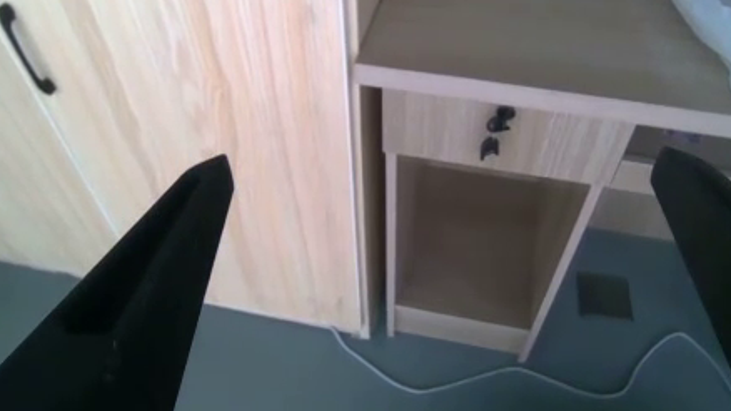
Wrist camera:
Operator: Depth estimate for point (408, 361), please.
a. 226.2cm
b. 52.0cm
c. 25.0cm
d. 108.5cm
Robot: d
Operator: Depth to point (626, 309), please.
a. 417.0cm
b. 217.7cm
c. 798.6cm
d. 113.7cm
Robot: d
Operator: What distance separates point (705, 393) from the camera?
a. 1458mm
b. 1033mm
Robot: b
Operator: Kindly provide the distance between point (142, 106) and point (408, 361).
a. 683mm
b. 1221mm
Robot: a
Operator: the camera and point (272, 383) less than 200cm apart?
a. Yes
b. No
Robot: a
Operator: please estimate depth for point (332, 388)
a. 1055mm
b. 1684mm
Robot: a
